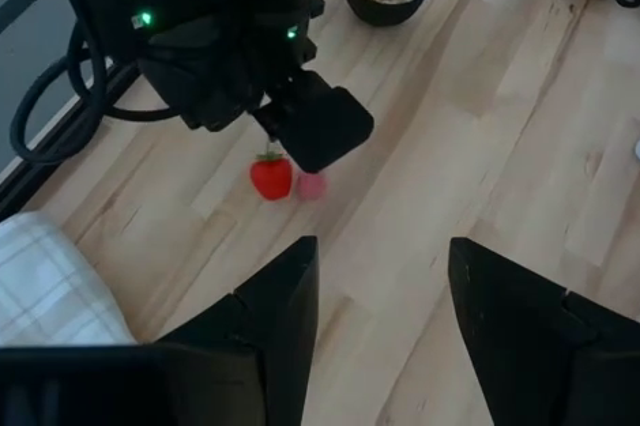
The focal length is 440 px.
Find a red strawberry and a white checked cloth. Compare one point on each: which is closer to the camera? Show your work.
Red strawberry: pixel (270, 168), depth ≈ 41.6 cm
White checked cloth: pixel (22, 296), depth ≈ 34.2 cm
Compare the depths: 34.2 < 41.6
Answer: white checked cloth
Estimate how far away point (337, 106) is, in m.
0.300
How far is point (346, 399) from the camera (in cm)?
39.2
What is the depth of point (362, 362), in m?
0.403
